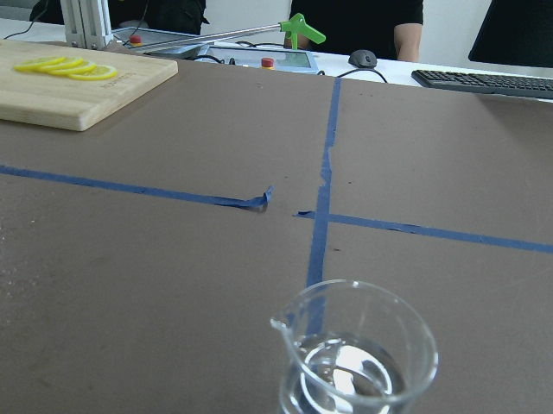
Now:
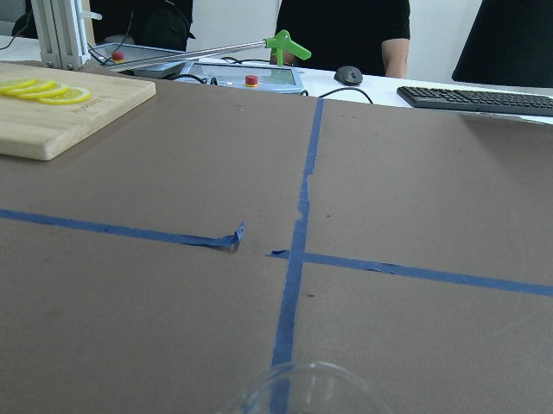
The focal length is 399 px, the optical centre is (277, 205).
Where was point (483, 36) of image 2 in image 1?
[500, 15]
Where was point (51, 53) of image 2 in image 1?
[75, 34]
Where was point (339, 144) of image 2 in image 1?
[357, 119]
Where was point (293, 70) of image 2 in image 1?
[307, 53]
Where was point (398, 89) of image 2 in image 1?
[413, 72]
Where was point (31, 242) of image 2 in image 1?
[75, 201]
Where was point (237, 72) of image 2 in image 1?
[252, 56]
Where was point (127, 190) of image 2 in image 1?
[159, 157]
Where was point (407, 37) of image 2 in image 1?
[420, 22]
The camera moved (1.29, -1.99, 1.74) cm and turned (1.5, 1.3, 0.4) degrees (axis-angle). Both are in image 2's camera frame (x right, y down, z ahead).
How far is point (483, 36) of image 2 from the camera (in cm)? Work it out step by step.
Same point in image 1: (500, 15)
Lens distortion: small
With the camera's turn undone = (500, 15) rotated by (-1.5, -1.3, -0.4) degrees = (484, 28)
Shift in y = 28 − 36 = -8 px, too small to triangulate
Depth by eye ≈ 60.2 cm
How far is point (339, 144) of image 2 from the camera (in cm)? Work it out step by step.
Same point in image 1: (357, 119)
Lens distortion: small
With the camera's turn undone = (357, 119) rotated by (-1.5, -1.3, -0.4) degrees = (347, 130)
Shift in y = 130 − 144 = -14 px
Pixels from centre = 130 − 205 = -75 px
Depth = (focal length × move down − pixels from centre × move ahead) ÷ shift = (399 × (-1.99) − (-75) × 1.74) ÷ (-14) = (-794.01 − (-130.5)) ÷ (-14) = -663.51 ÷ (-14) = 47.4 cm
